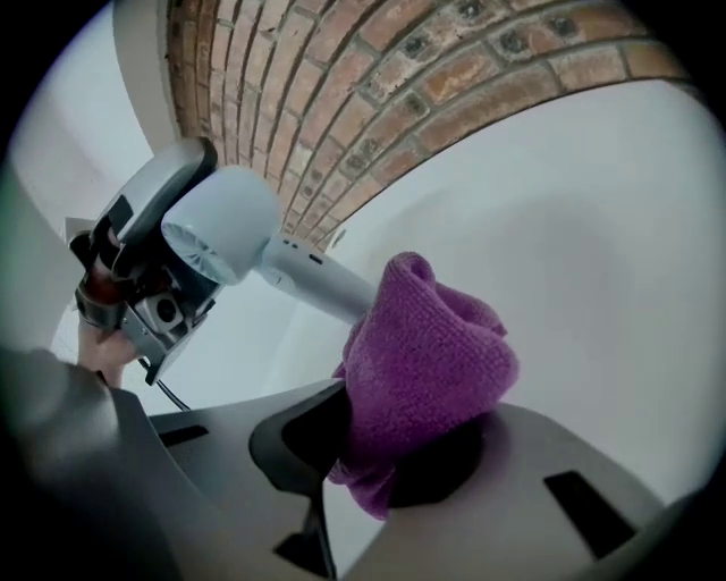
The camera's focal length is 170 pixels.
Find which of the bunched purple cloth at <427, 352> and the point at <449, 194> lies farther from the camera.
the point at <449, 194>
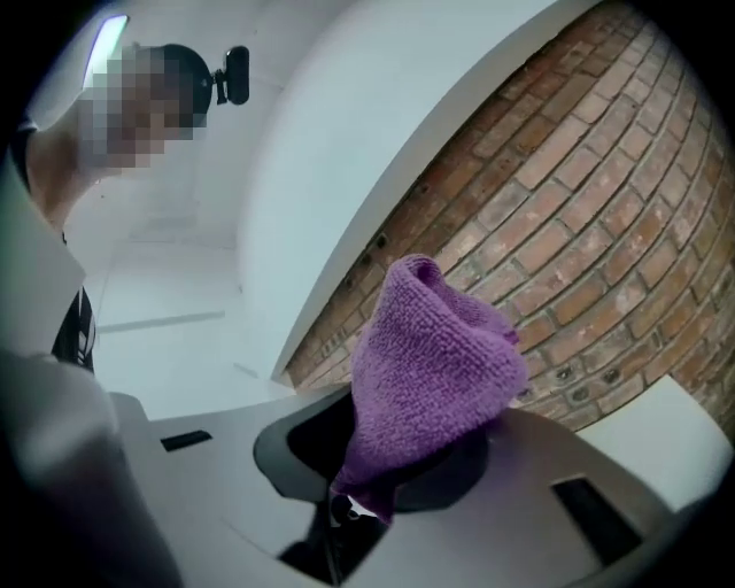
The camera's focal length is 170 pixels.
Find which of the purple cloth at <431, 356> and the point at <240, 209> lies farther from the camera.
the point at <240, 209>
